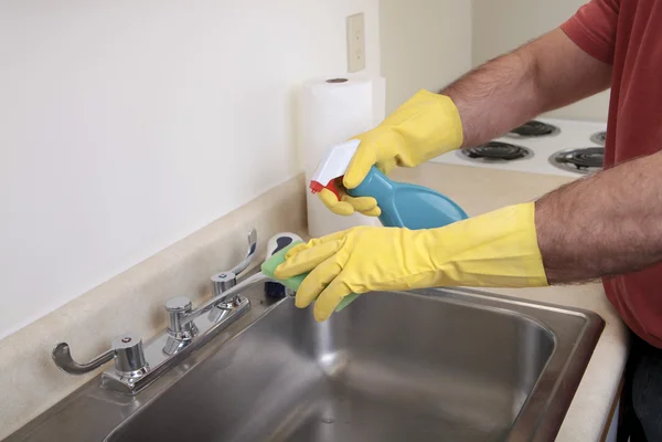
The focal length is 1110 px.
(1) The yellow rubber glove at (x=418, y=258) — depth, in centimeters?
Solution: 122.9 centimeters
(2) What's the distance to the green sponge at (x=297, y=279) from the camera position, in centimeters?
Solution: 129.4 centimeters
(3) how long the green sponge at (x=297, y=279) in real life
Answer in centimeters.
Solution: 10.9 centimeters
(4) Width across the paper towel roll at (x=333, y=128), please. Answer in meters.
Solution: 0.106 meters
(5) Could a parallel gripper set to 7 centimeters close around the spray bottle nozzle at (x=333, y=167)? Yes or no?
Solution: yes
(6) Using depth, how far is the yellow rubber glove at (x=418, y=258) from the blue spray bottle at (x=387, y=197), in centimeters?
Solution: 21.8 centimeters
